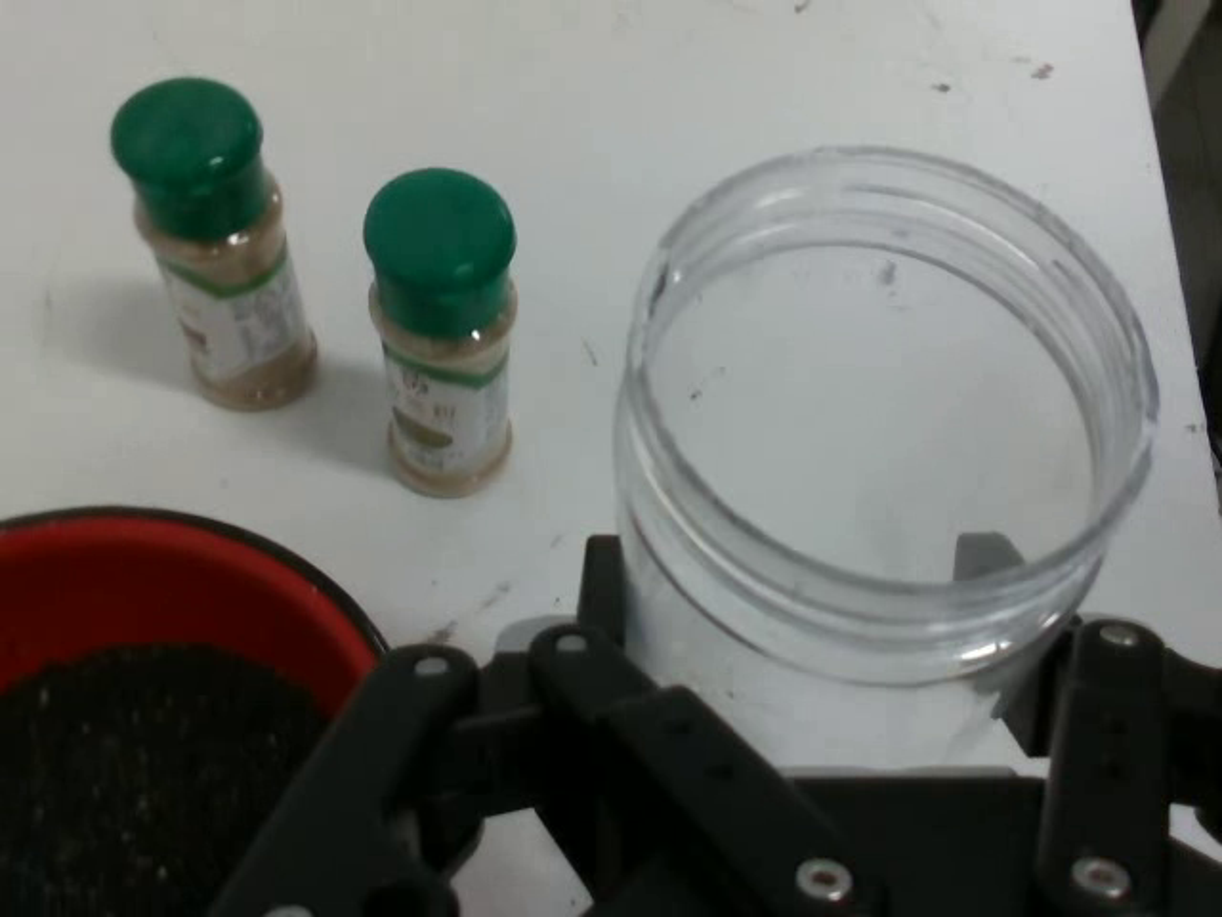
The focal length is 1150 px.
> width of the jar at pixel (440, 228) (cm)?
3.3 centimetres
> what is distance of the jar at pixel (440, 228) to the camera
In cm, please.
27.5 centimetres
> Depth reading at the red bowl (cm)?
28.1 centimetres
